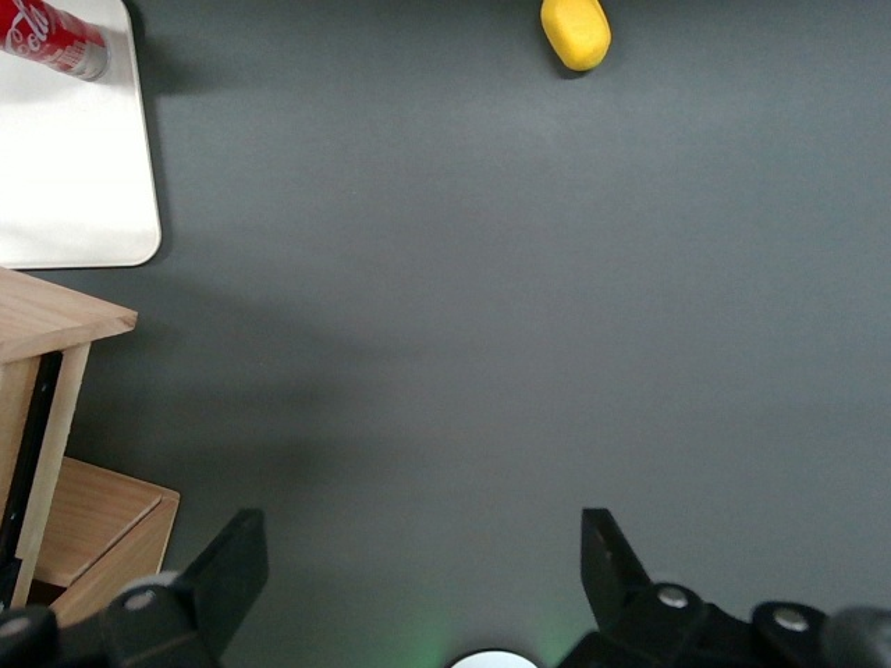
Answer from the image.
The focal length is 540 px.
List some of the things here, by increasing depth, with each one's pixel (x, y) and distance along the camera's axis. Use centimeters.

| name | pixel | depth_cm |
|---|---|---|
| red soda can | [64, 42] | 47.0 |
| yellow lemon | [578, 31] | 48.1 |
| wooden cabinet | [78, 530] | 51.1 |
| white tray | [77, 185] | 54.8 |

